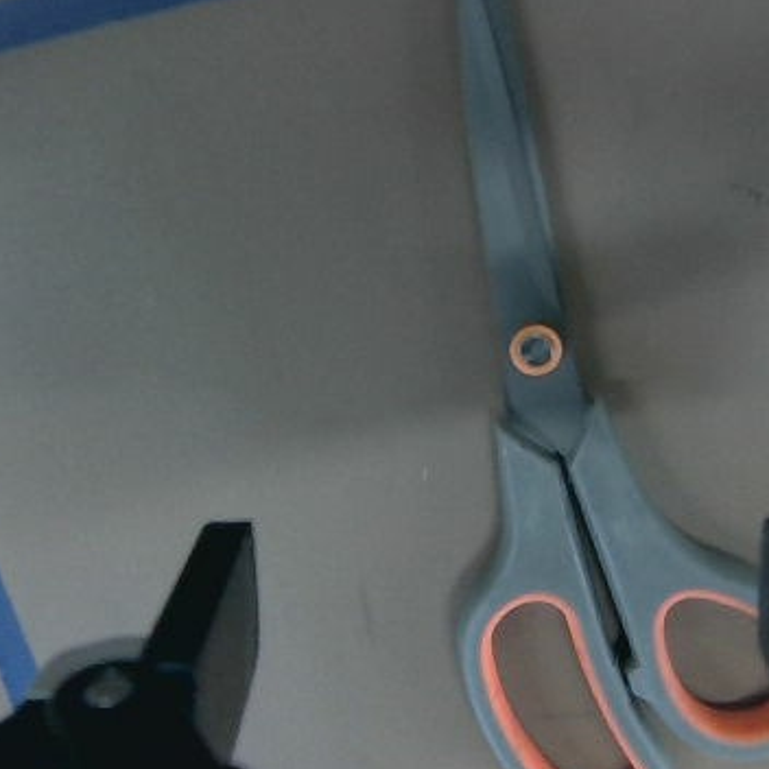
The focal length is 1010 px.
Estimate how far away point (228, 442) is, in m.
0.225
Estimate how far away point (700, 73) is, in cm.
19.9
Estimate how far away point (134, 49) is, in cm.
20.6
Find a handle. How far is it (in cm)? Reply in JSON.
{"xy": [538, 566], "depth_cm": 21.9}
